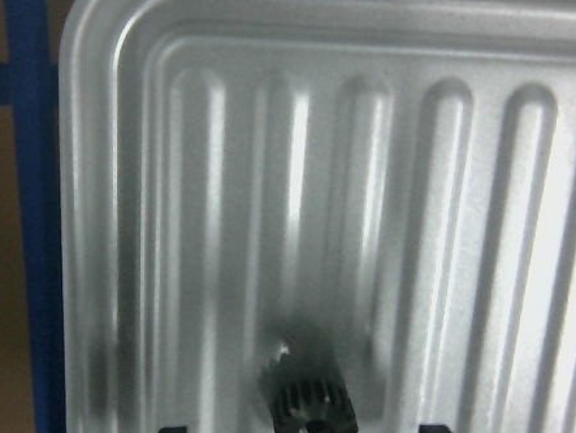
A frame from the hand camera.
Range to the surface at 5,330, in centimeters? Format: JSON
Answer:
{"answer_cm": 15.8}
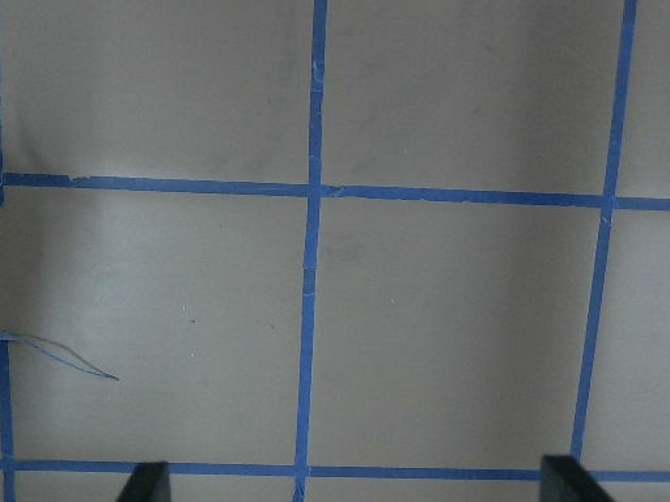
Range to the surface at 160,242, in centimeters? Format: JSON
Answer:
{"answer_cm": 47.5}
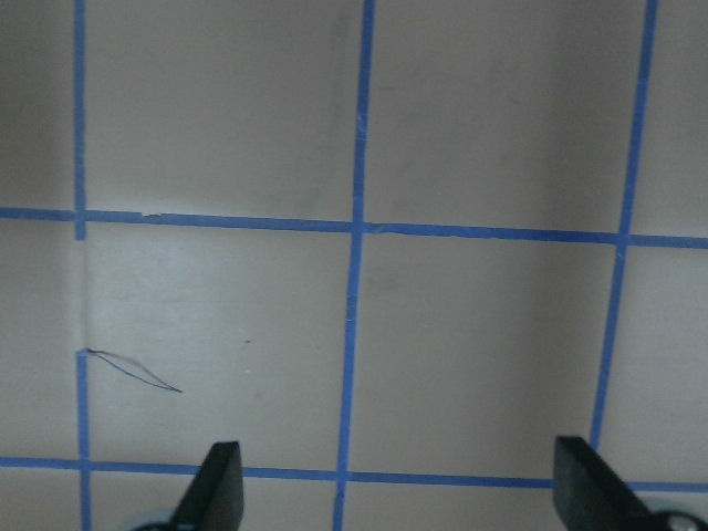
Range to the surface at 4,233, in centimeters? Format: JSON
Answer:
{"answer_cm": 45.4}
